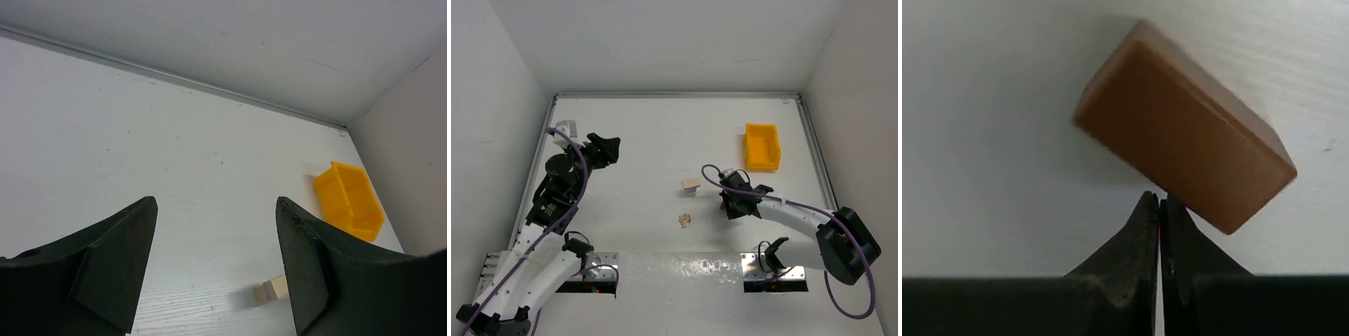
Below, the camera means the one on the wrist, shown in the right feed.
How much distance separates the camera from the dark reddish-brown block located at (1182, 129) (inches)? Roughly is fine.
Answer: 5 inches
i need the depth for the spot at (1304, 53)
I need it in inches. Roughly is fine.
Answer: 5 inches
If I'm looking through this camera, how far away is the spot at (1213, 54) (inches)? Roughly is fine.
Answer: 5 inches
